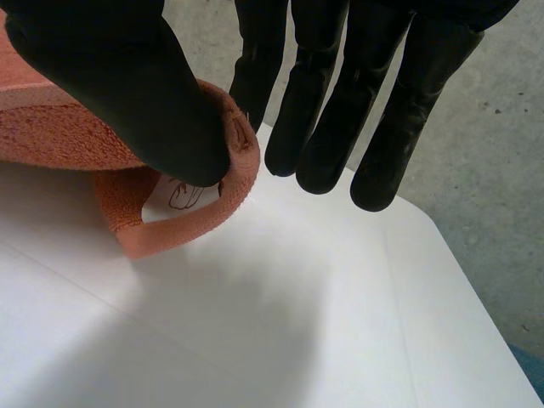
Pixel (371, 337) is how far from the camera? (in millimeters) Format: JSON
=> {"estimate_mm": 219}
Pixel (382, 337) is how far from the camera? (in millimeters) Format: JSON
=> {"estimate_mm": 224}
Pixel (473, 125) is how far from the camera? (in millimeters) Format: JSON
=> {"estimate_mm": 585}
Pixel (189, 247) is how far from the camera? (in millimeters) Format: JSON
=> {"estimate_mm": 206}
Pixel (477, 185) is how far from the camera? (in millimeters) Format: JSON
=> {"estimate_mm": 617}
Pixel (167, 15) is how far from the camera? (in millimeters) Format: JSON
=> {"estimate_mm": 636}
